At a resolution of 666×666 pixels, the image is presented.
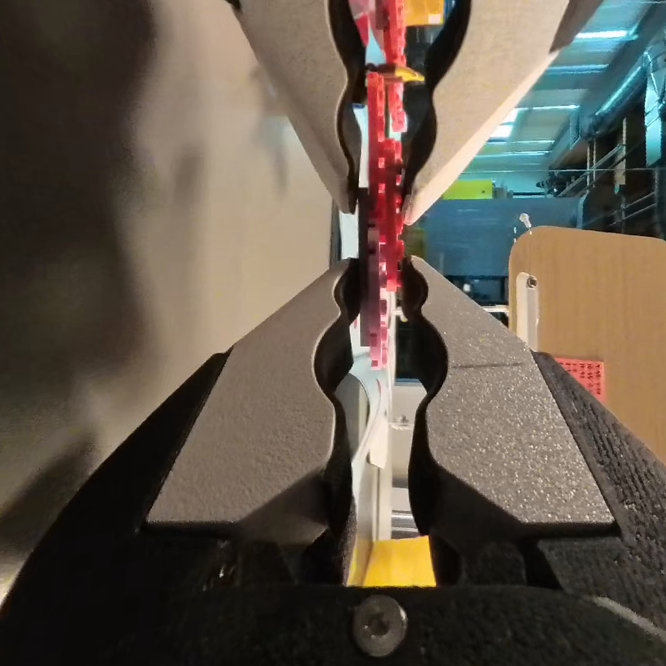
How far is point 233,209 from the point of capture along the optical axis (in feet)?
0.501

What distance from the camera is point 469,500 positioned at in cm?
6.8

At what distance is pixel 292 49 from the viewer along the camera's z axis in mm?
96

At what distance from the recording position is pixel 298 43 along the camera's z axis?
0.095m

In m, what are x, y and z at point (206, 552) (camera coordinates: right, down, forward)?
(-0.016, 0.029, 0.065)

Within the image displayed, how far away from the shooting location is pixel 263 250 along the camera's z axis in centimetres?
17.8

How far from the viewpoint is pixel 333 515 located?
77 mm

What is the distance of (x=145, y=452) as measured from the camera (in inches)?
3.14

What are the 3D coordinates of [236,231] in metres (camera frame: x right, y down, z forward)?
(-0.031, -0.034, 0.156)

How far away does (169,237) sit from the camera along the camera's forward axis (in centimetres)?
12.0

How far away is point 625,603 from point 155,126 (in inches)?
4.98

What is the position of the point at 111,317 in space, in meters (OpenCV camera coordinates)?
(-0.045, -0.004, 0.102)

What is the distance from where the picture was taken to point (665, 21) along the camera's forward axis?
3.941 m

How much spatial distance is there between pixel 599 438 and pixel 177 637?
0.065 m
